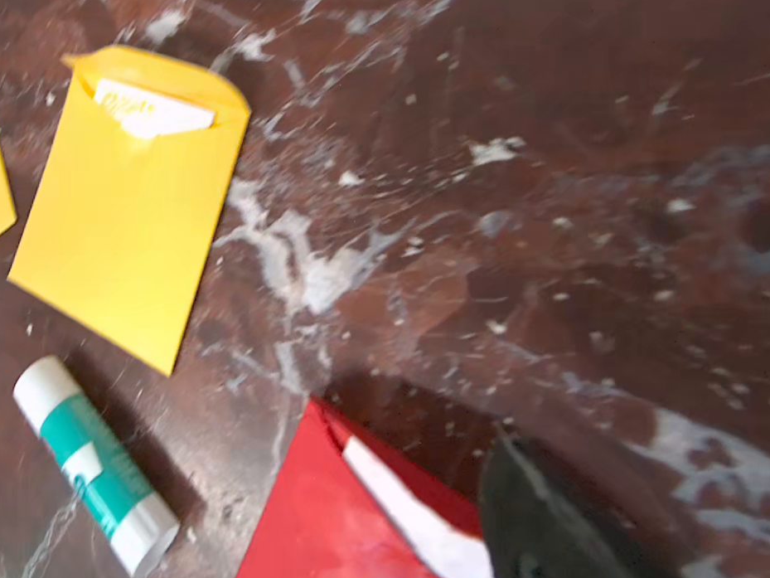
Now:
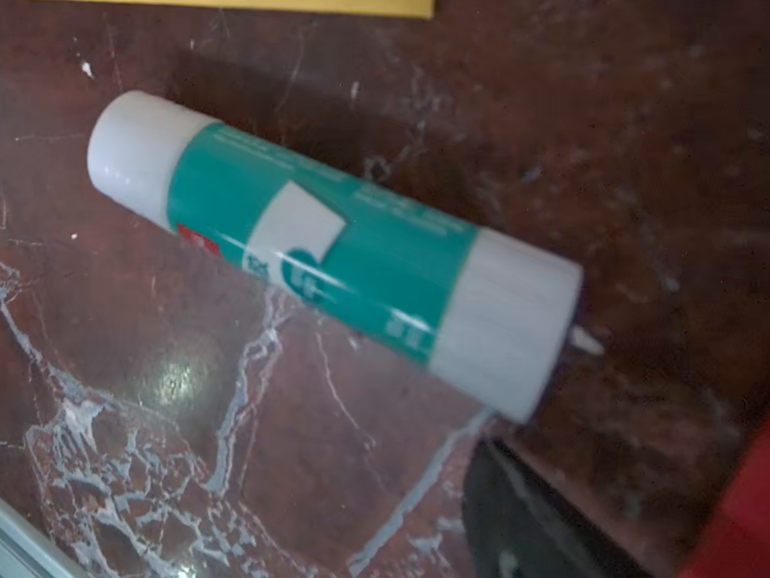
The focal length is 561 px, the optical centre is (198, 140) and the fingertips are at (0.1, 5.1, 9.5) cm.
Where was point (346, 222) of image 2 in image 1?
[102, 471]
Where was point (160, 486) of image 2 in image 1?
out of view
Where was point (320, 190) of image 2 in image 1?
[100, 451]
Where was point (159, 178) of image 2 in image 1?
[44, 410]
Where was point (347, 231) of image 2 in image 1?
[101, 475]
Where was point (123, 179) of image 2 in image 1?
[27, 402]
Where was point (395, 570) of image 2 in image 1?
out of view
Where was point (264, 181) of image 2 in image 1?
[82, 436]
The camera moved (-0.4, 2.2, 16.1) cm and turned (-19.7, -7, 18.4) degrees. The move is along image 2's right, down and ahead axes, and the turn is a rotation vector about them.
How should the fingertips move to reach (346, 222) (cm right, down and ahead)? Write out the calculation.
Match in image 1: (102, 471)
Lens distortion: small, but non-square pixels can throw off triangulation
Estimated depth: about 8.9 cm
Right of the camera = (x - centre x) * depth / focal length = (346 - 198) * 8.9 / 561 = 2.3 cm
Down from the camera = (y - centre y) * depth / focal length = (222 - 140) * 8.9 / 561 = 1.3 cm
Offset = (right, down, depth) - fingertips = (2.3, 1.3, 8.9) - (0.1, 5.1, 9.5) = (2.2, -3.8, -0.6) cm
If I closed now, would that point be between the fingertips? no
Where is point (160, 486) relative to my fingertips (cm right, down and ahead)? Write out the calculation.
Match in image 1: out of view, so can't triangulate
Estimated depth: about 17.0 cm
Right of the camera: about -1.1 cm
Down from the camera: about 9.8 cm
Offset = (right, down, depth) - fingertips = (-1.1, 9.8, 17.0) - (0.1, 5.1, 9.5) = (-1.2, 4.7, 7.5) cm
If I closed now, would that point be between the fingertips? no
